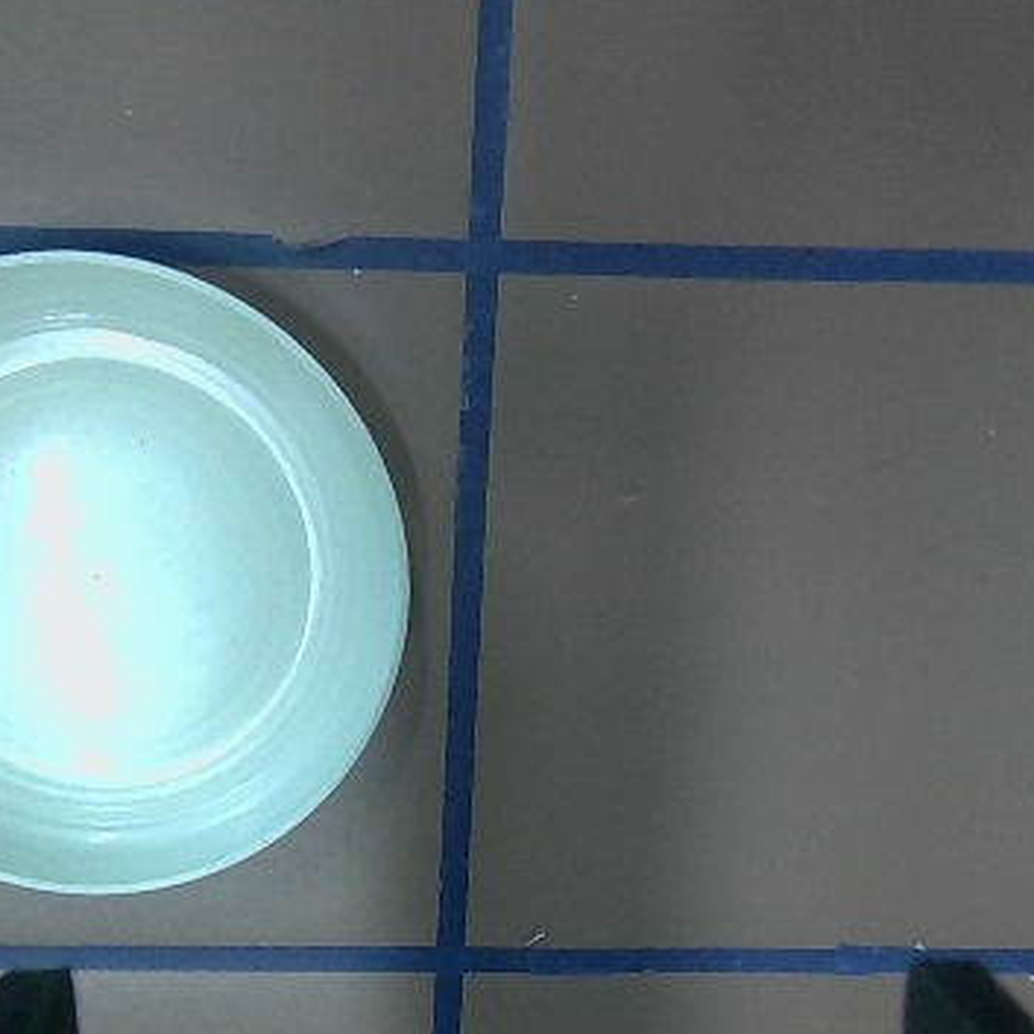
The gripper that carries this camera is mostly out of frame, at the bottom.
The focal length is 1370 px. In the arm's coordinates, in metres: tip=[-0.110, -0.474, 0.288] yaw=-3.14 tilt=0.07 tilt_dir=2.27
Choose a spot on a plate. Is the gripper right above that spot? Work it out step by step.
Plate: pixel (77, 546)
Where the gripper would land: (404, 558)
Offset right in the picture ≈ -0.102 m
Offset up in the picture ≈ 0.004 m
Picture right, in the arm's axes = (cos(yaw), sin(yaw)) = (cos(-3.14), sin(-3.14)) = (-1.000, -0.002)
Picture up, in the arm's axes = (-sin(yaw), cos(yaw)) = (0.002, -1.000)
Move = offset right × picture right + offset up × picture up = -0.102 × (-1.000, -0.002) + 0.004 × (0.002, -1.000) = (0.102, -0.004) m
Goal = tip + move = (-0.110, -0.474) + (0.102, -0.004) = (-0.008, -0.478) m
Length of the move = √(0.102² + (-0.004)²) = 0.102 m
Lined up (within 0.02 m)? 0.102 ≥ 0.02, so no
